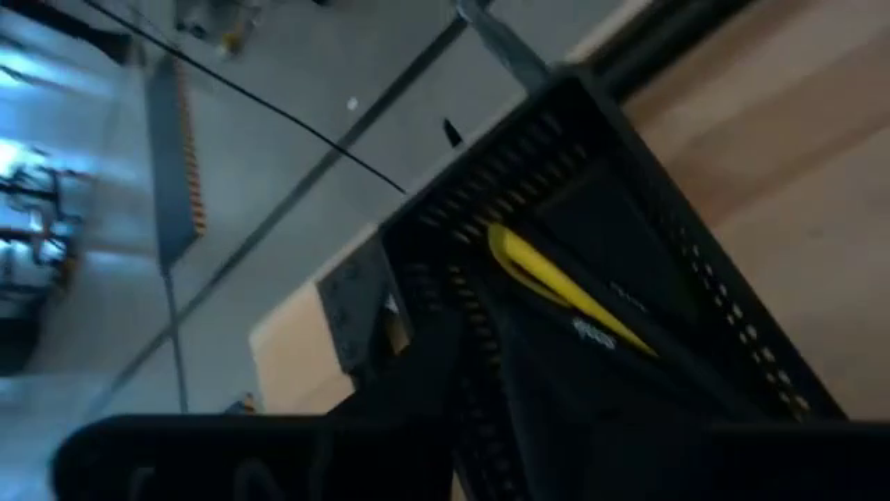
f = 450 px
<question>how far do I still have to push forward to be even with the yellow eraser at pixel (x=562, y=290)
[centimetres] Digits only.</question>
<answer>7.6</answer>
<question>Operator check: the yellow eraser at pixel (x=562, y=290) left or right of TCP?</question>
<answer>right</answer>
